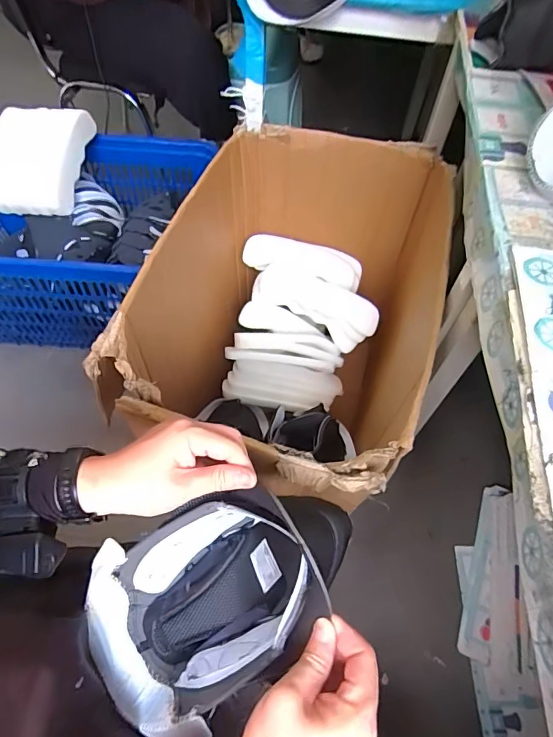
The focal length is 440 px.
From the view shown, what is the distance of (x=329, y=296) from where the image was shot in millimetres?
996

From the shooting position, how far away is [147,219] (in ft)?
3.85

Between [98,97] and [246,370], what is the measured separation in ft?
3.13

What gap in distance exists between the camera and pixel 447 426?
120.1 cm

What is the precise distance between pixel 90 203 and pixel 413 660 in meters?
1.34

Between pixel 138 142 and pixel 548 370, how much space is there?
1.20 metres

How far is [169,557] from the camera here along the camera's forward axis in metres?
0.41

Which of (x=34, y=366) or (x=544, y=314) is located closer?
(x=544, y=314)

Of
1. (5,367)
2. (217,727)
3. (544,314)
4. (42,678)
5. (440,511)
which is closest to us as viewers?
(42,678)

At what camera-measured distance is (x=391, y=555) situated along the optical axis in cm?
103.8

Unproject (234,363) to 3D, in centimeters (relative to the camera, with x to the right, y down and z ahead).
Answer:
(-10.1, -0.7, 105.1)

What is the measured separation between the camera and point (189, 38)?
1.17 meters

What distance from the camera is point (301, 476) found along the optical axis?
1.675ft

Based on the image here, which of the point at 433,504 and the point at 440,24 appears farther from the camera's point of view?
the point at 433,504

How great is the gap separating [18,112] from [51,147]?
98 millimetres

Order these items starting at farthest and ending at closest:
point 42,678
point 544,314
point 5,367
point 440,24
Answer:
point 5,367, point 440,24, point 544,314, point 42,678

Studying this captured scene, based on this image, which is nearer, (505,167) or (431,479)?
(505,167)

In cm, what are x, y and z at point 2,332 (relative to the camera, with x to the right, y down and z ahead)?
(-75.8, -9.4, 121.5)

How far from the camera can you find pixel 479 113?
67.3cm

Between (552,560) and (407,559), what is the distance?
31.26 inches

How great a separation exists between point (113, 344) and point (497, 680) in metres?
1.00

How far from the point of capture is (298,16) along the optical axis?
34.31 inches

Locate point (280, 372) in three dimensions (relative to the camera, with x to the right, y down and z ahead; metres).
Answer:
(0.009, 0.013, 1.035)
